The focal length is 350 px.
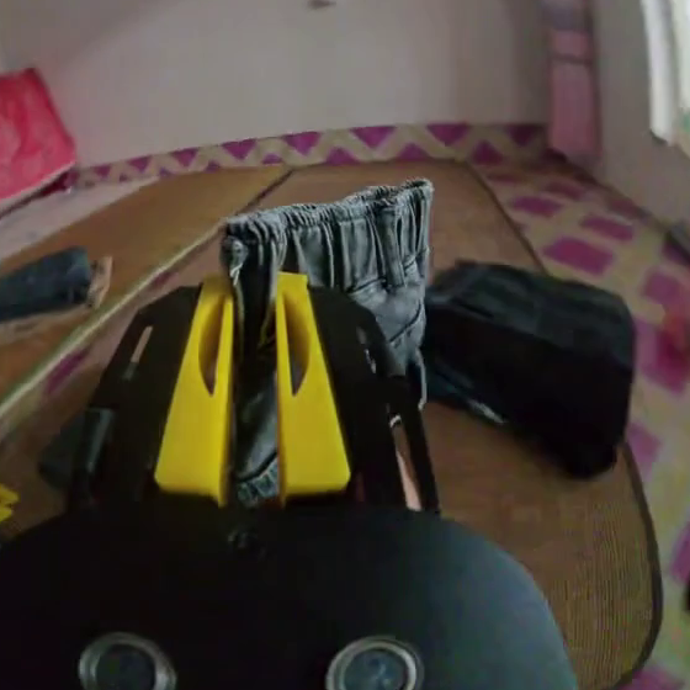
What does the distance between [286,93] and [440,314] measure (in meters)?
1.871

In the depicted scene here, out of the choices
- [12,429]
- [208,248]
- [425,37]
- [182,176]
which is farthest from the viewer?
[182,176]

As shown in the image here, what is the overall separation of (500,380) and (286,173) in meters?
1.676

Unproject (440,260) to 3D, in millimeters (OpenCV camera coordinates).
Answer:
(261, -214, 914)

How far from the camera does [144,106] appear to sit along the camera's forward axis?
178.3 cm

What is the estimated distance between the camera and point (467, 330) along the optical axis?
1.921ft

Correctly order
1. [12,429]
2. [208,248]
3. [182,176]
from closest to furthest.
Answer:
[12,429], [208,248], [182,176]

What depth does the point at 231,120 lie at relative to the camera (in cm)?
183.3

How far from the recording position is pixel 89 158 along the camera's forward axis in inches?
80.96

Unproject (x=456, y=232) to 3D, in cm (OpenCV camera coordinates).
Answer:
(36.1, -33.5, 104.8)

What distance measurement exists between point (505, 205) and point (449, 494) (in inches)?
45.87

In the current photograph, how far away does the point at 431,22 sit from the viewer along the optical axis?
4.506ft

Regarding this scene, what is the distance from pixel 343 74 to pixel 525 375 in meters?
1.932

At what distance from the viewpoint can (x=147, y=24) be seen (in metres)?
1.384

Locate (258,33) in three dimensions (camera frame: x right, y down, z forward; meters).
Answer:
(-0.419, -1.815, 1.470)

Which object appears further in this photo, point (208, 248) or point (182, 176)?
point (182, 176)

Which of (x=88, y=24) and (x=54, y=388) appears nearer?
(x=54, y=388)

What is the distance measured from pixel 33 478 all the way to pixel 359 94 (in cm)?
218.7

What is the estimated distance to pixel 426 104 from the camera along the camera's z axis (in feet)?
5.496

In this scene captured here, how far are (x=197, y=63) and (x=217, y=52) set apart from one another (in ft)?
0.534

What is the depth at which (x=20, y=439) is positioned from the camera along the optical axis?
1.456ft

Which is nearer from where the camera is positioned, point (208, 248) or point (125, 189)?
point (208, 248)

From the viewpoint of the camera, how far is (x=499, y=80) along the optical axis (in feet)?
5.032
